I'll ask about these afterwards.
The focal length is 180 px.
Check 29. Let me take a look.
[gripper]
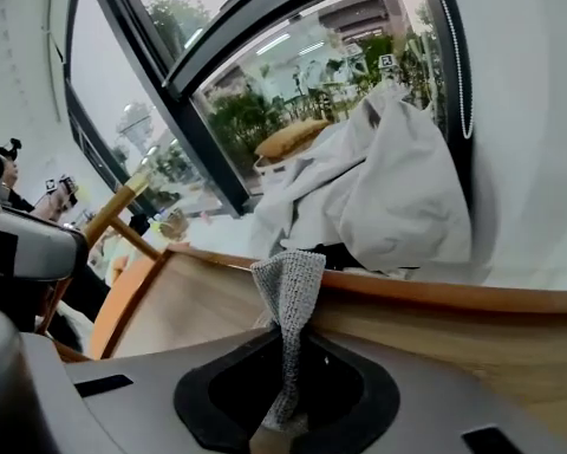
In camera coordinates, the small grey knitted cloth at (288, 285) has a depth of 10 cm.
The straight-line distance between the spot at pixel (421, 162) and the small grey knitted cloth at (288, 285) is 23 cm.
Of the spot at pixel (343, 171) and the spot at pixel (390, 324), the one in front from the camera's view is the spot at pixel (390, 324).
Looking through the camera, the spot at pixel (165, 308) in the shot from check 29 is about 19 cm away.
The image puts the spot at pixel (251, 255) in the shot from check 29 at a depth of 52 cm.
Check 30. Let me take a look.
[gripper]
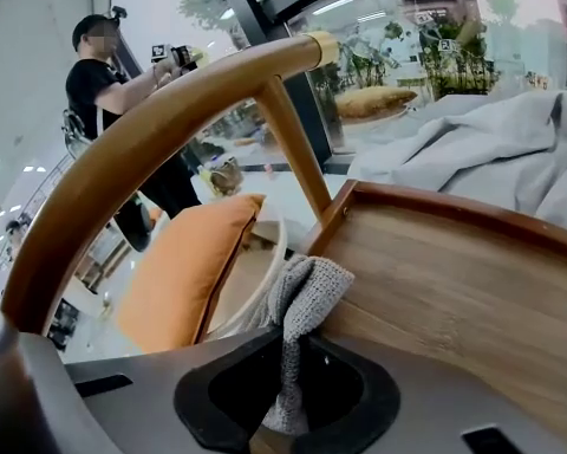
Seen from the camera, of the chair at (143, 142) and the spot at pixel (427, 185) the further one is the spot at pixel (427, 185).
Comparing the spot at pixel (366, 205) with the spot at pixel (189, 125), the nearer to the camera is the spot at pixel (189, 125).
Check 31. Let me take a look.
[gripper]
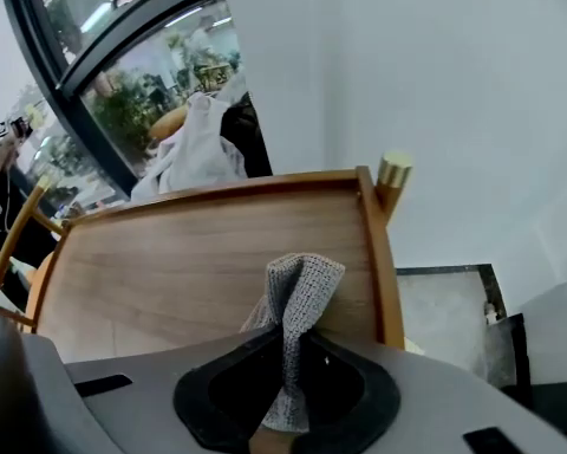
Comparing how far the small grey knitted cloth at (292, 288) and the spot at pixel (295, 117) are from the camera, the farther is the spot at pixel (295, 117).
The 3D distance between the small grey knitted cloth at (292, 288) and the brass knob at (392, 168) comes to 11 cm.
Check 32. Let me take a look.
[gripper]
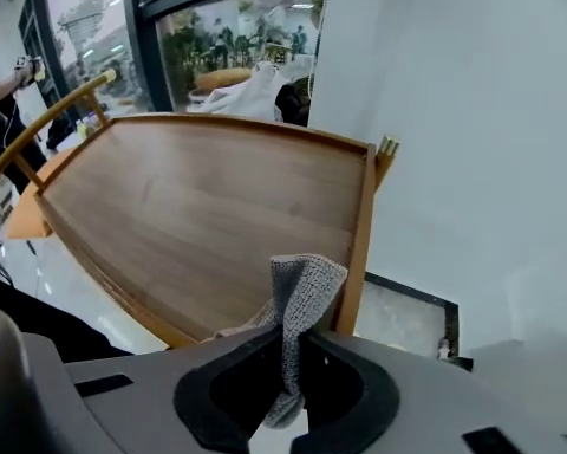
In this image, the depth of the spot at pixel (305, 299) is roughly 9 cm.
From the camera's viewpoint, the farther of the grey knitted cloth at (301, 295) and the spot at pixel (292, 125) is the spot at pixel (292, 125).
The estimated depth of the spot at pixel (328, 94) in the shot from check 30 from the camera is 64 cm.
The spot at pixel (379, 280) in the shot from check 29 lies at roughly 9 cm from the camera.
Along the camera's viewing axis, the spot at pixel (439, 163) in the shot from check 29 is 17 cm out.
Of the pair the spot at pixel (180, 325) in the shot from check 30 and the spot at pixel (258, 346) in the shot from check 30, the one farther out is the spot at pixel (180, 325) in the shot from check 30.
